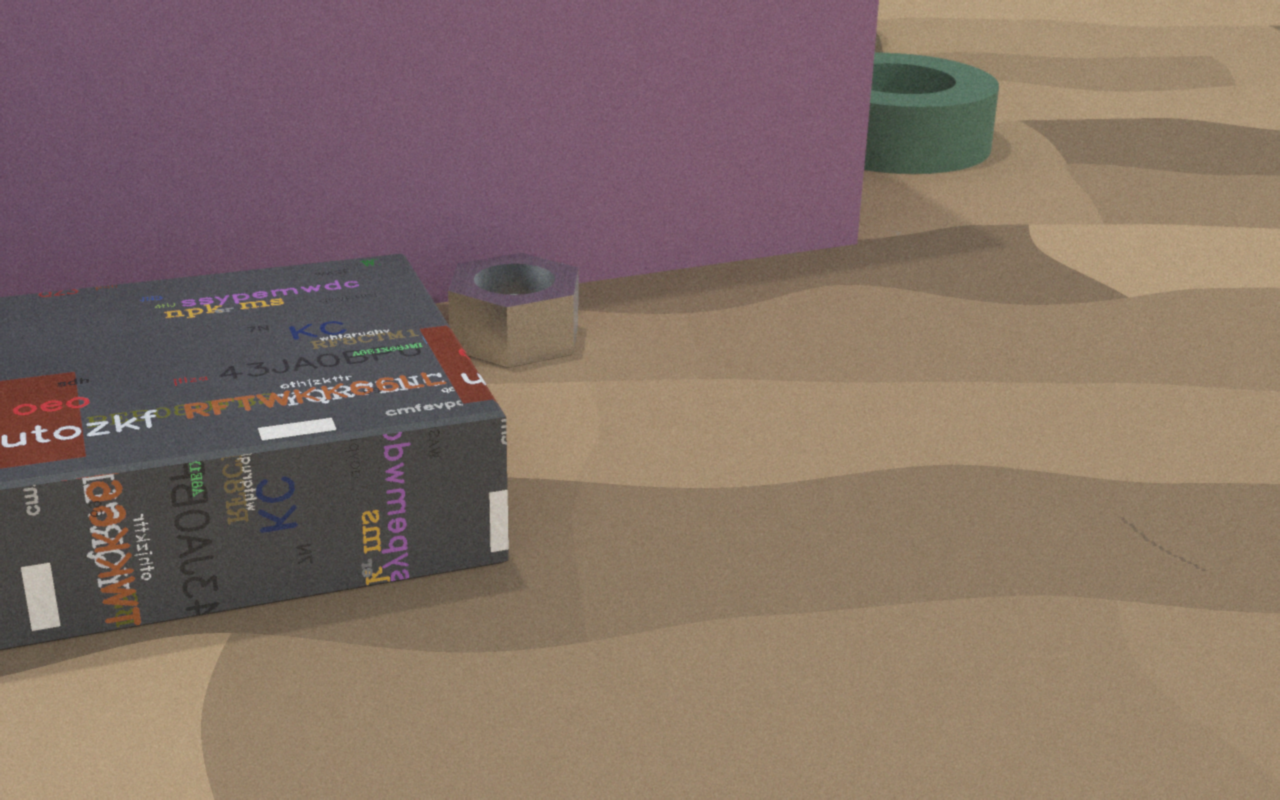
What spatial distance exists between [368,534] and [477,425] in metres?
0.024

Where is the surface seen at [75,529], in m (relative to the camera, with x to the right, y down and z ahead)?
(-0.082, 0.019, 0.235)

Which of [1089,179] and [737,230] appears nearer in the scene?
[737,230]

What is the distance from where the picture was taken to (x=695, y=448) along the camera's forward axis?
0.301m

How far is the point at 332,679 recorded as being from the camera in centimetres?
23.5

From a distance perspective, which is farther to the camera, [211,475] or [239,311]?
[239,311]

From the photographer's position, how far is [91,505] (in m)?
0.234

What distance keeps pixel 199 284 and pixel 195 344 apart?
26 millimetres

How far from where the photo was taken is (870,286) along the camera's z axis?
37.2cm

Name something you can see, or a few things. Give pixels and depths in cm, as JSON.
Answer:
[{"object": "nut", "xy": [514, 317], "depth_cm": 32.5}]

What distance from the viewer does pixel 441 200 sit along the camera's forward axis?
0.348 meters

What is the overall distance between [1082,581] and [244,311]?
5.88 inches

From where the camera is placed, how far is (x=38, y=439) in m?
0.240

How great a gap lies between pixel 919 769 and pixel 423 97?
0.597ft

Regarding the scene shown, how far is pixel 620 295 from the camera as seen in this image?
36.4 cm

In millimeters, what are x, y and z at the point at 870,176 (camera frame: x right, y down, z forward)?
(63, -61, 442)

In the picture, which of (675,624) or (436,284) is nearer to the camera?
(675,624)

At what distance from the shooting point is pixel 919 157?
442 mm
